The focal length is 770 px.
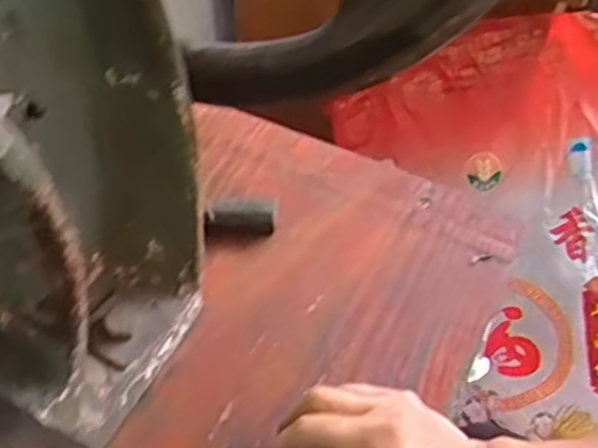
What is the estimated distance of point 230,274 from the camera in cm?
49.2

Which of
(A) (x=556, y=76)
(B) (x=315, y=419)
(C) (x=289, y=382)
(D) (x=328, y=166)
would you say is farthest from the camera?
(A) (x=556, y=76)

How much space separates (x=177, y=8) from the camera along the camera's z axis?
1.11m

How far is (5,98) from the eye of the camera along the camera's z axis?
0.34 metres

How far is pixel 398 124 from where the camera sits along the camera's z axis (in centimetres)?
92.3

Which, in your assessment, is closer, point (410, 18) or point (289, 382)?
point (410, 18)

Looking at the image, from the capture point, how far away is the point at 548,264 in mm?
876

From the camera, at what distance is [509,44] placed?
86.1 centimetres

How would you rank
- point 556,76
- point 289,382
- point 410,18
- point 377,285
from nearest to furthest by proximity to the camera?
point 410,18 < point 289,382 < point 377,285 < point 556,76

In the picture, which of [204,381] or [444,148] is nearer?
[204,381]

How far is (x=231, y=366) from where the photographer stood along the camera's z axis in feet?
1.48

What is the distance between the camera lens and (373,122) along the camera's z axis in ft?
3.13

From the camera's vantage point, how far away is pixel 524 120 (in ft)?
2.85

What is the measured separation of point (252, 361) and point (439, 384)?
0.363 ft

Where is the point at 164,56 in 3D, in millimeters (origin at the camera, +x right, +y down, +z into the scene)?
(-63, -79, 361)

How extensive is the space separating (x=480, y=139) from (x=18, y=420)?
0.66 meters

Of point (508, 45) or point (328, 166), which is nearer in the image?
point (328, 166)

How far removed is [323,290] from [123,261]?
125 mm

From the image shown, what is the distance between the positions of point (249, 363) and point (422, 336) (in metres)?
0.11

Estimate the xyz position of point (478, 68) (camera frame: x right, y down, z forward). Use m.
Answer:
(0.204, -0.176, 0.869)

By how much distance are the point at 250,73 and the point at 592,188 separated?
0.61 metres

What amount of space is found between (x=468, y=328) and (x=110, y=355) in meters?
0.22

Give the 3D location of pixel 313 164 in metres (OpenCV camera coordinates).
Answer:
(0.011, -0.043, 0.559)
